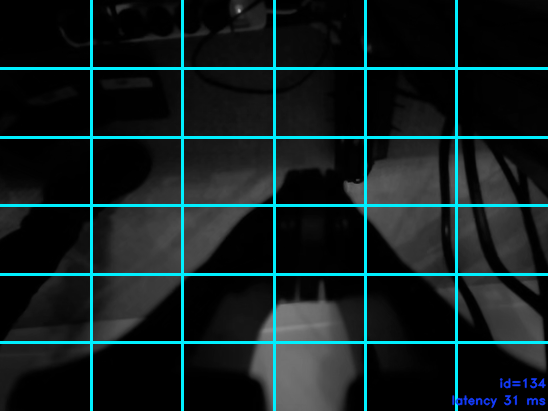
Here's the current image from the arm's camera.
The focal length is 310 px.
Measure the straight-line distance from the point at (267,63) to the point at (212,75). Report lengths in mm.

Roughly 113 mm.

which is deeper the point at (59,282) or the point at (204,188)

The point at (59,282).

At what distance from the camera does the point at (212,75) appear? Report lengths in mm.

Roughly 639 mm.

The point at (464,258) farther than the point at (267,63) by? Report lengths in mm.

Roughly 387 mm.

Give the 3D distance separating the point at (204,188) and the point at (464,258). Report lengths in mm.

Roughly 887 mm.

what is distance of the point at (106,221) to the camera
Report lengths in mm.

Roughly 901 mm.

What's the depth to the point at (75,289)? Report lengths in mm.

Roughly 1080 mm.

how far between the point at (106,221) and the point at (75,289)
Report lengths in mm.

Roughly 349 mm.

